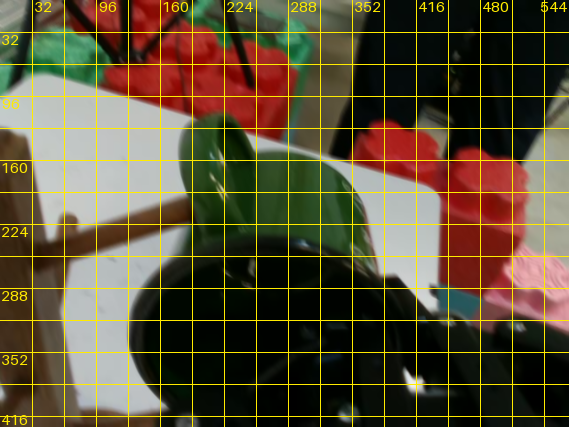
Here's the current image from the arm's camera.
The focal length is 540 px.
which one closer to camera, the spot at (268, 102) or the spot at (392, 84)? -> The spot at (268, 102)
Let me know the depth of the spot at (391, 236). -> Around 0.650 m
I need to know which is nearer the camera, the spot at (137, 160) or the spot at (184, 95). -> The spot at (137, 160)
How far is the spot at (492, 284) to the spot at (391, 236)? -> Around 0.349 m
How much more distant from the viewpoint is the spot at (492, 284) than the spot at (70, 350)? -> Around 0.435 m
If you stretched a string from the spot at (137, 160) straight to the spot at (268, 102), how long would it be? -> Around 0.349 m
